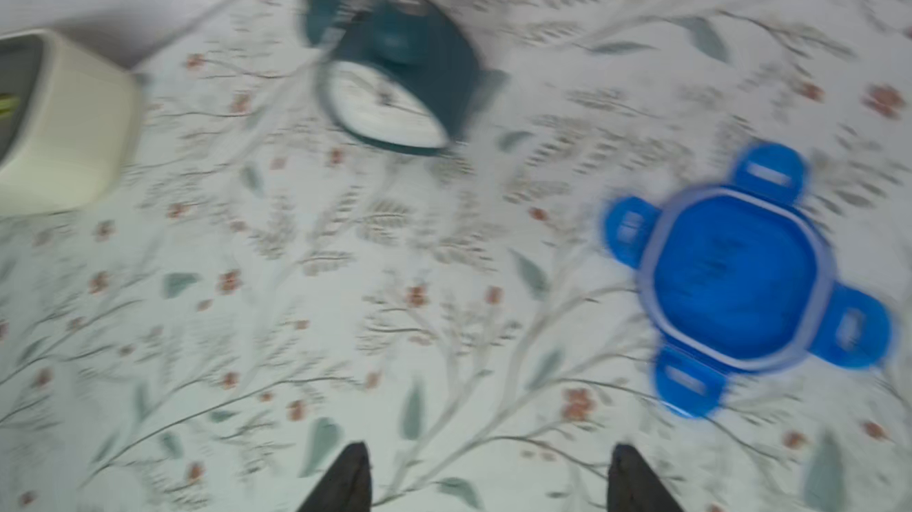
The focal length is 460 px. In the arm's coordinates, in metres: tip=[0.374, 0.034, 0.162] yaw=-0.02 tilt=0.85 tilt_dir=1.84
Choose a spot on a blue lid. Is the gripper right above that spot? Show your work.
Blue lid: at (734, 278)
Going straight down, the gripper lands at: (585, 423)
Gap right in the image ≈ 0.078 m
Gap up in the image ≈ 0.064 m
Image right, in the arm's axes = (cos(yaw), sin(yaw)) = (cos(-0.02), sin(-0.02)) = (1.000, -0.020)
Image up, in the arm's axes = (-sin(yaw), cos(yaw)) = (0.020, 1.000)
Move = gap right × image right + gap up × image up = 0.078 × (1.000, -0.020) + 0.064 × (0.020, 1.000) = (0.079, 0.062) m
New position = tip + move = (0.374, 0.034) + (0.079, 0.062) = (0.453, 0.096) m
Distance to move = √(0.079² + 0.062²) = 0.100 m
Lined up (within 0.02 m)? 0.100 ≥ 0.02, so no
